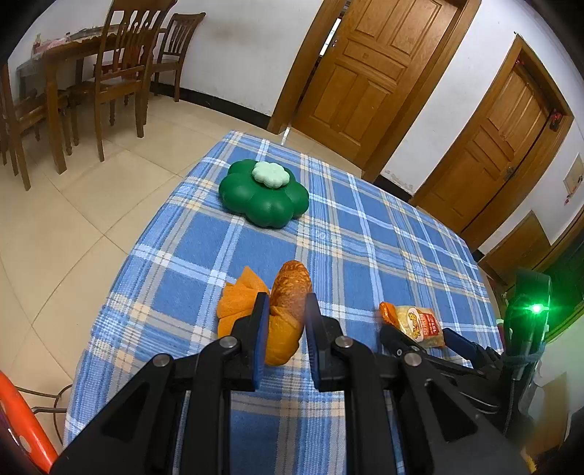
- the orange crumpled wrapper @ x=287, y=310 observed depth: 11.4 cm
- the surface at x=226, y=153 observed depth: 28.2 cm
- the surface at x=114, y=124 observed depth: 114.9 cm
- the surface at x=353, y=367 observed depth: 6.4 cm
